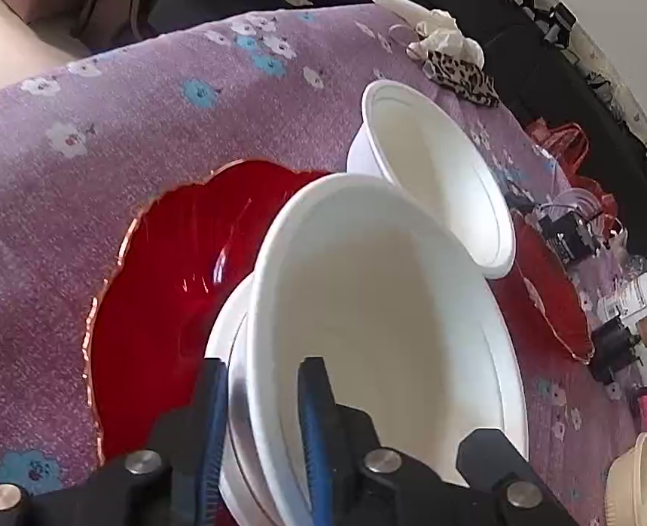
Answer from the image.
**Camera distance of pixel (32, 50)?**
105.1 cm

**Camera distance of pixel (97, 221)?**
17.4 cm

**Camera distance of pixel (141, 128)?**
20.7 cm

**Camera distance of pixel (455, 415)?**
18.3 cm

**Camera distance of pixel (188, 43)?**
27.0 cm

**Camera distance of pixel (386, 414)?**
17.1 cm

